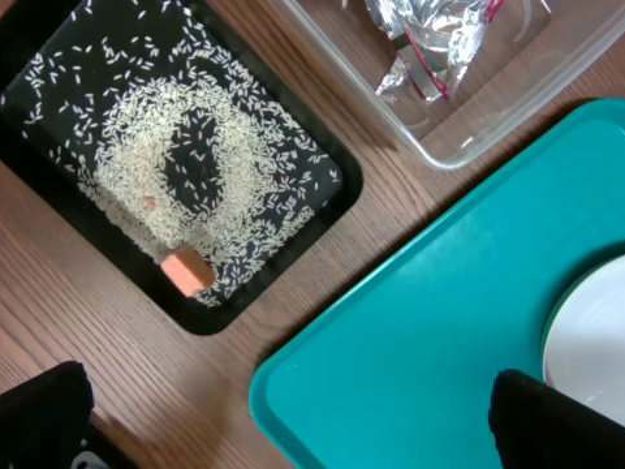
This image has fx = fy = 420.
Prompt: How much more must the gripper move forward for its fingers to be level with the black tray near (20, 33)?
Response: 271 millimetres

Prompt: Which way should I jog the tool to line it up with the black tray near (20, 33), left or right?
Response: Left

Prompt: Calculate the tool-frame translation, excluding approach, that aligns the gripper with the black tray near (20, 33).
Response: 200 millimetres to the left and 70 millimetres up

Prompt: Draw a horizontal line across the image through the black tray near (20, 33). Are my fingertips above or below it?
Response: Below

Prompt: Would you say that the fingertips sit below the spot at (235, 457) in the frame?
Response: No

